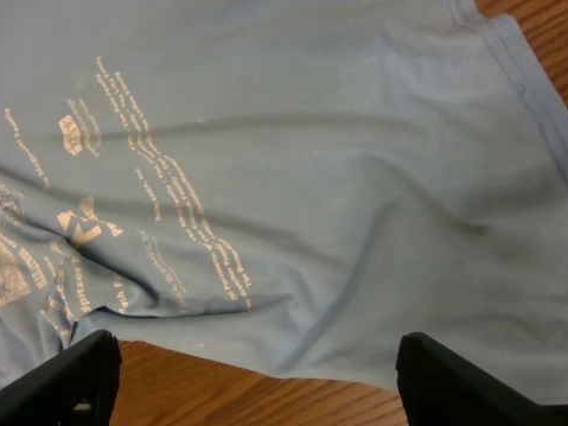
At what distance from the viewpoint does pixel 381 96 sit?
256 mm

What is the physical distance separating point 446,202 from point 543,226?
0.182 feet

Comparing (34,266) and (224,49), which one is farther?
(34,266)

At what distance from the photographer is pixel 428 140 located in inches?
9.91

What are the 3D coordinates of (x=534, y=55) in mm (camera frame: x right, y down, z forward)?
(143, -90, 228)

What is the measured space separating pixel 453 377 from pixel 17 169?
16.60 inches

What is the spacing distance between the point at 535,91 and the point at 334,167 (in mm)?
123

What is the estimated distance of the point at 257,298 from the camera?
1.002ft

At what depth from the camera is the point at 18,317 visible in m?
0.394

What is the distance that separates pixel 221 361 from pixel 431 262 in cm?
18.8

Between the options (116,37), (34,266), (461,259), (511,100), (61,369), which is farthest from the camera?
(34,266)

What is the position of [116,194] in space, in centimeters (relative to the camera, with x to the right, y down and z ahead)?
(-14.8, -1.7, 33.1)

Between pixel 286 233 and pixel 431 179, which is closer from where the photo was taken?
pixel 431 179

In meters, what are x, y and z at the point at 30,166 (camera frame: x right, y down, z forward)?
(-0.248, -0.045, 0.357)

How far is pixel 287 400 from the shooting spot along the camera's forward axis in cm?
31.2

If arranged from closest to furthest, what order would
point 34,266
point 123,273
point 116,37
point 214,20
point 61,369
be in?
point 61,369
point 214,20
point 116,37
point 123,273
point 34,266

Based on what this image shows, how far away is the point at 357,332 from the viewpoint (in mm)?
285

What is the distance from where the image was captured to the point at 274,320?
304 mm

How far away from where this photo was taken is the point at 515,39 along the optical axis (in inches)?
9.03

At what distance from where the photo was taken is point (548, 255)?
24.2cm

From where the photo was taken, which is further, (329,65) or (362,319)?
(362,319)

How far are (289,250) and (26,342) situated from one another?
322 millimetres

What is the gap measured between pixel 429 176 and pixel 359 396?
0.559ft
